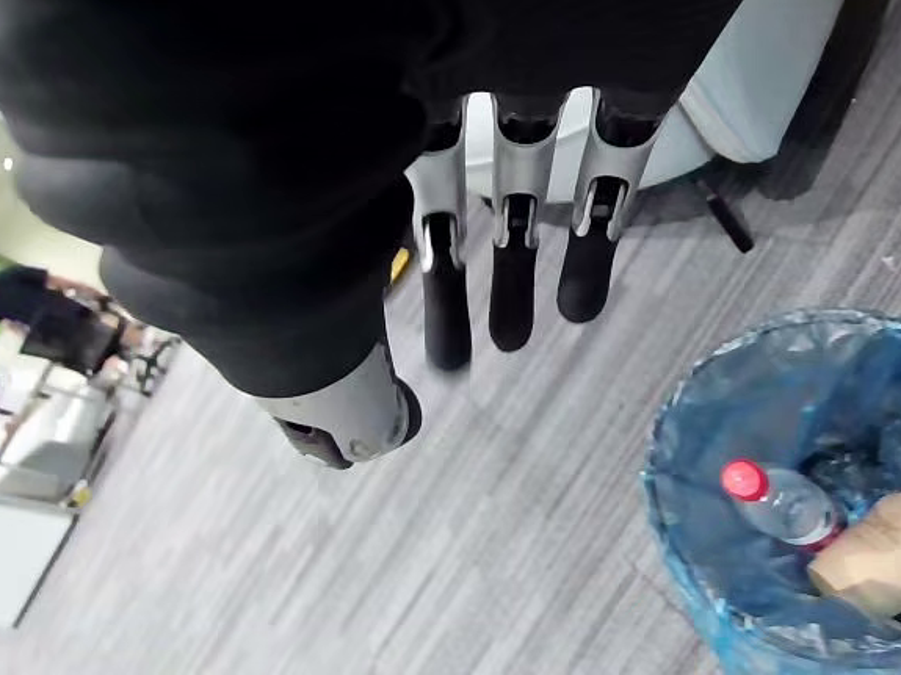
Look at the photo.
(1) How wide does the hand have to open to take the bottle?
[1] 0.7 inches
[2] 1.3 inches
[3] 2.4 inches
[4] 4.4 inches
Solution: 3
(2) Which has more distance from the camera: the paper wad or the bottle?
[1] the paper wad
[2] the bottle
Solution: 2
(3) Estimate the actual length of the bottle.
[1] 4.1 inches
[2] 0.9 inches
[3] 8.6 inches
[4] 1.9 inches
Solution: 1
